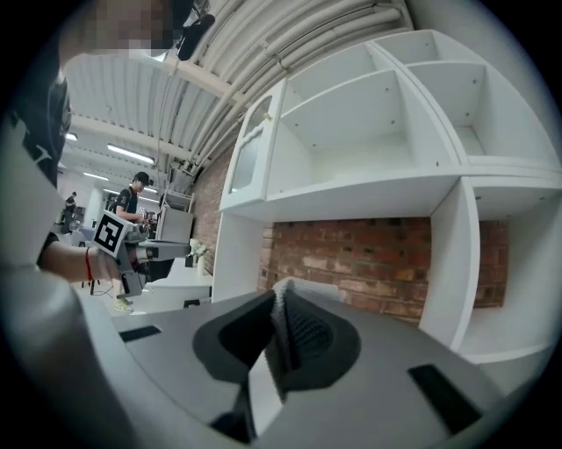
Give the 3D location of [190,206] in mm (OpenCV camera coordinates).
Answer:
(-2046, -408, 2583)

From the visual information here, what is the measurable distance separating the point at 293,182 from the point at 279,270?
45.7 centimetres

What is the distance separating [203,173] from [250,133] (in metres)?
2.92

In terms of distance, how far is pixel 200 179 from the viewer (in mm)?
2770

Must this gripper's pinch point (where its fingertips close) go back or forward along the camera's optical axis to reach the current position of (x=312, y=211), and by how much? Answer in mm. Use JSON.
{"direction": "forward", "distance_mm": 303}

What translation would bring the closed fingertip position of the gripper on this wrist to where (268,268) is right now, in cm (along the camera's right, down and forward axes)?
(-7.5, 20.2, 63.5)

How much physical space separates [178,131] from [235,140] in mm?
1491

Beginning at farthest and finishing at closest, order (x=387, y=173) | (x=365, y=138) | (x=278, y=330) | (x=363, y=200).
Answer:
(x=365, y=138)
(x=363, y=200)
(x=387, y=173)
(x=278, y=330)

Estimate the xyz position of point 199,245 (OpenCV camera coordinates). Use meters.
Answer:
(-0.845, 0.217, 1.220)

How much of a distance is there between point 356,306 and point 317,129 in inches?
26.50

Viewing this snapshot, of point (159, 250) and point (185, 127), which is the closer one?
point (159, 250)

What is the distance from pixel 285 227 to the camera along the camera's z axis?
70.3cm

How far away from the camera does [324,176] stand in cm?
51.8

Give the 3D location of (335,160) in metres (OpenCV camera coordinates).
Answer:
(0.217, -0.264, 0.494)

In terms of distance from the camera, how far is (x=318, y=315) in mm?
67

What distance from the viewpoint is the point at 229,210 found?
530 mm

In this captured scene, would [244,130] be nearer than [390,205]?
No

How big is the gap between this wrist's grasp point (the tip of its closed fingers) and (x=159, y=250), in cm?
23.4

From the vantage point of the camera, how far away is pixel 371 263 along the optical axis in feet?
1.33

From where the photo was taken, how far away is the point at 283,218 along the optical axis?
58.3cm

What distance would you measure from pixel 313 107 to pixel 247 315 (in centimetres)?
52.2

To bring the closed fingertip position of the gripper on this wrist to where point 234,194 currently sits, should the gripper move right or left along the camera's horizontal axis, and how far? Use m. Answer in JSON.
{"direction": "left", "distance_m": 0.167}

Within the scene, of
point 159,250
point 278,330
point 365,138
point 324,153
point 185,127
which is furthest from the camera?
point 185,127

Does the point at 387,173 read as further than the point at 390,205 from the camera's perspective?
No

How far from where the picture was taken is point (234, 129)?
1.51 meters

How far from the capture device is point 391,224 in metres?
0.38

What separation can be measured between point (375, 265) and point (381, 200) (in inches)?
10.66
